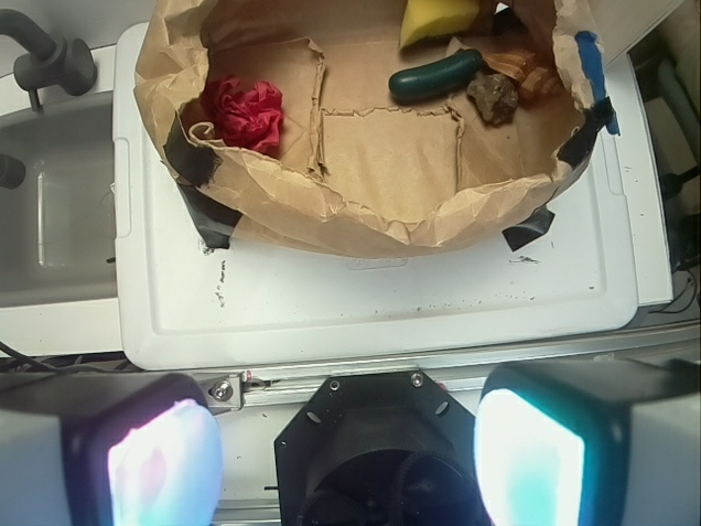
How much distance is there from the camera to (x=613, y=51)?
0.278 metres

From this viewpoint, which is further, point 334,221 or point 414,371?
point 414,371

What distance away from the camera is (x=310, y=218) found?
0.164m

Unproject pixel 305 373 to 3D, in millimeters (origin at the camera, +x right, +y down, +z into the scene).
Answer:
(-34, 83, 272)

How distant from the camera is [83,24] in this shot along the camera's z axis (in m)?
0.286

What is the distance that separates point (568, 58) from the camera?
18.6cm

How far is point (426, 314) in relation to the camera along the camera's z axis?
0.904 feet

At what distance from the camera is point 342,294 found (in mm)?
276

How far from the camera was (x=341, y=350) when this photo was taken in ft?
0.896

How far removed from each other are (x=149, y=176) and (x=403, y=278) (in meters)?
0.220

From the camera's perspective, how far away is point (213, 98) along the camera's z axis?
0.239 metres

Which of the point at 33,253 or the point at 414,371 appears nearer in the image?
the point at 414,371

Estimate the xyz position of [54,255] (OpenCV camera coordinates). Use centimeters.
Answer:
(-29.0, -0.8, 32.8)

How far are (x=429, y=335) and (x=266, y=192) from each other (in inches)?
6.77

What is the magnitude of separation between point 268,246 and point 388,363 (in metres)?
0.128

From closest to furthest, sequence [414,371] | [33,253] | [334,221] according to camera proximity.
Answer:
[334,221] → [414,371] → [33,253]

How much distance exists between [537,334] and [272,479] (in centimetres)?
22.8

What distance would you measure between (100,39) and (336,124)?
0.241 metres

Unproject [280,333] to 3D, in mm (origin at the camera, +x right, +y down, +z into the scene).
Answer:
(-53, 54, 274)

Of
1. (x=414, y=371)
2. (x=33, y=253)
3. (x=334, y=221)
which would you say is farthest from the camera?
(x=33, y=253)

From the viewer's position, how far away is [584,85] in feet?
0.570

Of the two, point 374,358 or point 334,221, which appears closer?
point 334,221

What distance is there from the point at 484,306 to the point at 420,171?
113 millimetres
